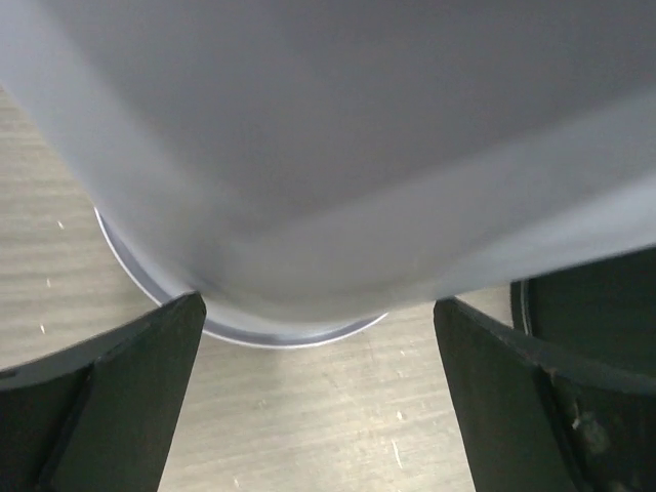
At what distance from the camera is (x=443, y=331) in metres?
0.14

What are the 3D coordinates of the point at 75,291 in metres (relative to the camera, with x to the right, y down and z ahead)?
(-0.149, 0.025, 0.240)

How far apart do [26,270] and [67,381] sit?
21.0cm

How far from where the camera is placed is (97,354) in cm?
8.6

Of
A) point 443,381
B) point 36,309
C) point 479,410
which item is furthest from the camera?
point 443,381

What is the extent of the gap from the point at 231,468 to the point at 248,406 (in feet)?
0.12

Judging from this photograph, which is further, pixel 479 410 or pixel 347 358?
pixel 347 358

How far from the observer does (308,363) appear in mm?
265

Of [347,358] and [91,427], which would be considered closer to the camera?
[91,427]

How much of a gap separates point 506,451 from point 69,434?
9.0cm

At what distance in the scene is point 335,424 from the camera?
0.26 metres

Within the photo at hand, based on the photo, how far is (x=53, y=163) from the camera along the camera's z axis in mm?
249

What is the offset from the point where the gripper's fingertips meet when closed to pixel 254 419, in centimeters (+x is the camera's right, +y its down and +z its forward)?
(-4.0, 8.8, 10.2)

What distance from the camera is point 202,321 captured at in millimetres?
150

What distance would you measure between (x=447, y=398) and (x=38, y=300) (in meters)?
0.27

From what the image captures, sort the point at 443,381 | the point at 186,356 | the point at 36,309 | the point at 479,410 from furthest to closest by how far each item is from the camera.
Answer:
the point at 443,381, the point at 36,309, the point at 186,356, the point at 479,410

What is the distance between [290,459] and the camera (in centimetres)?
25.2

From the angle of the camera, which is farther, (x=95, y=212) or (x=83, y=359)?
(x=95, y=212)

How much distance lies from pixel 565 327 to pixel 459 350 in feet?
0.66

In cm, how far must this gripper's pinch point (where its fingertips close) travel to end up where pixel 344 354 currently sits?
13.4

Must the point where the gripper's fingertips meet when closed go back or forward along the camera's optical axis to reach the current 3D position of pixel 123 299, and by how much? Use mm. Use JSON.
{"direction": "forward", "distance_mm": 96}

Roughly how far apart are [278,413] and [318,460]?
0.04m

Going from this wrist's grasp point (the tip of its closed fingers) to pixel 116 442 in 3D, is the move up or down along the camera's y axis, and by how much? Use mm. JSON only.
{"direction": "down", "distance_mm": 24}

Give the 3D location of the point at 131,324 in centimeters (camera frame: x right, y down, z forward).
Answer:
(-5.1, 2.0, 10.7)

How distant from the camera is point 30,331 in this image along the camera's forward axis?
0.758ft

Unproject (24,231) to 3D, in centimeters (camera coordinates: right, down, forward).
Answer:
(-17.9, -1.2, 23.9)

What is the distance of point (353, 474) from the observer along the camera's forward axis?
25.9 centimetres
